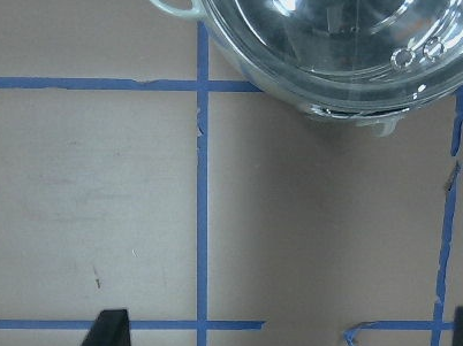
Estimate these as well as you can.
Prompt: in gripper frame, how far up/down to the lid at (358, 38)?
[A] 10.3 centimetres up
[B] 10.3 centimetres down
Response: A

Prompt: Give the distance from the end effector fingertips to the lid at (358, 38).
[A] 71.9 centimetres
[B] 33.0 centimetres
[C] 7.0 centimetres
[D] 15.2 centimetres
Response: B

